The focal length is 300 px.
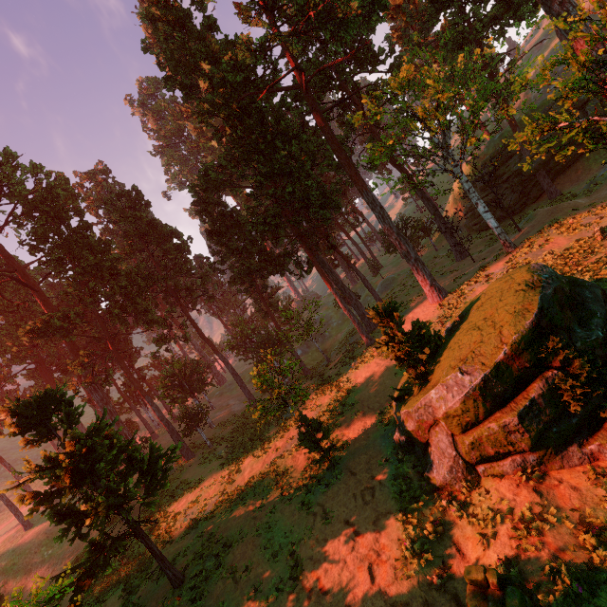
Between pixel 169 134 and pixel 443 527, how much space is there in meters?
74.9

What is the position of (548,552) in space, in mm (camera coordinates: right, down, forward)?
(6257, 6354, 7746)

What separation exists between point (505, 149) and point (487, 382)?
33.9m

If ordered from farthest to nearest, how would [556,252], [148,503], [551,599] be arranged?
[556,252], [148,503], [551,599]

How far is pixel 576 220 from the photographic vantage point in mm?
21453

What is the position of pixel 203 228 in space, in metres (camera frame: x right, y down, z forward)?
(-23.08, -17.39, 70.00)

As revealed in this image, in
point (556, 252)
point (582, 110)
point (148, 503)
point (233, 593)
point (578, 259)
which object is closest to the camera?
point (233, 593)

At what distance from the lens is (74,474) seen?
11992mm

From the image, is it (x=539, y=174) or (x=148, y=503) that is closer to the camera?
(x=148, y=503)

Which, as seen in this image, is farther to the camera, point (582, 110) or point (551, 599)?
point (582, 110)

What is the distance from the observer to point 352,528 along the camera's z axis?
1216 centimetres

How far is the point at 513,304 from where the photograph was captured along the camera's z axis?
943 centimetres

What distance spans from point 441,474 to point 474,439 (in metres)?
2.32

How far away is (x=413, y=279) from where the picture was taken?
117ft

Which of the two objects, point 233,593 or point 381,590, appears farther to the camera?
point 233,593

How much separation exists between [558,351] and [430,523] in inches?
286

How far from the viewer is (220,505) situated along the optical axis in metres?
18.6

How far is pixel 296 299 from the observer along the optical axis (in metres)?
74.2

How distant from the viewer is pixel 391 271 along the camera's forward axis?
46875mm

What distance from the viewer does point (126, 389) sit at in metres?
46.0

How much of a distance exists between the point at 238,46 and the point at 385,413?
2854 cm

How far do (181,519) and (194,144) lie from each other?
61.0 metres

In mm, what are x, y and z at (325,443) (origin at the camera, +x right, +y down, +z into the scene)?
(1370, 8599, 18656)
